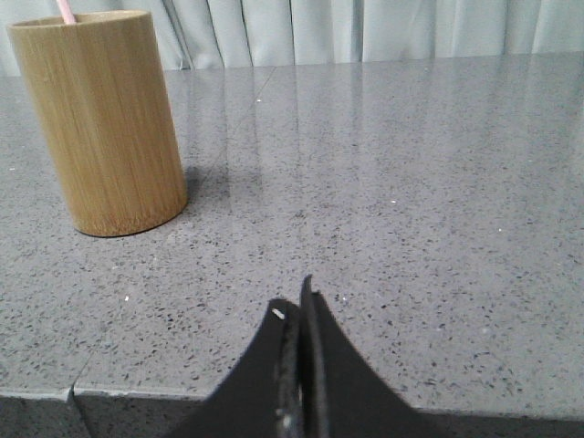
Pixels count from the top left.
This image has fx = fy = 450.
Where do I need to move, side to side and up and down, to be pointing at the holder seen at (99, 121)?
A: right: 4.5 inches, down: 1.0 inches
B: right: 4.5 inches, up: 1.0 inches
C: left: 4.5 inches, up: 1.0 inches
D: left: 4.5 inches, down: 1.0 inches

C

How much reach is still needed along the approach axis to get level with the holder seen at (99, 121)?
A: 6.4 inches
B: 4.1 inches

A

